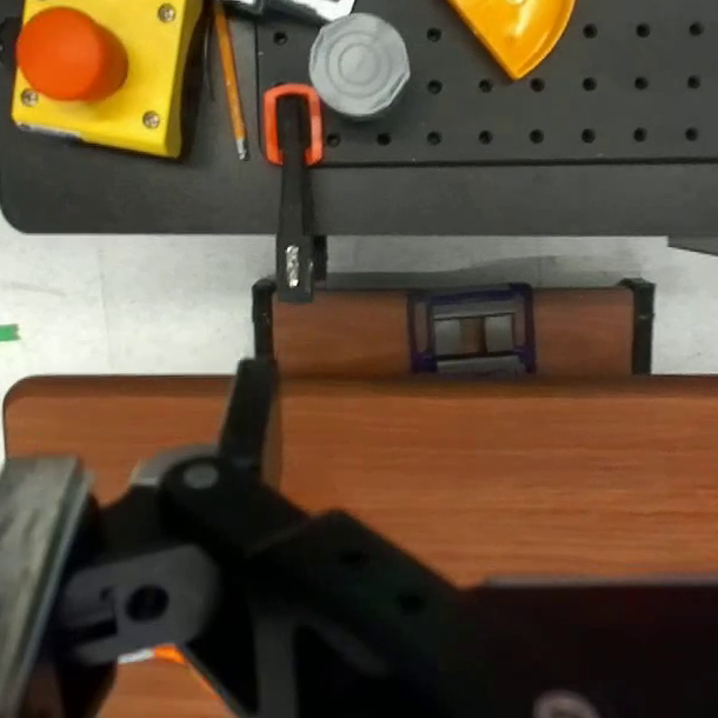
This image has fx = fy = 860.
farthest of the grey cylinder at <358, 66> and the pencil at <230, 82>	pencil
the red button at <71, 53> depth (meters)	0.344
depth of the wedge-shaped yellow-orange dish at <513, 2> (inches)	16.4
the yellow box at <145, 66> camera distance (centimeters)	38.4
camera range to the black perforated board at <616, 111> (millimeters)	428
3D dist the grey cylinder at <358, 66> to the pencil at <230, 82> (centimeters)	9.0
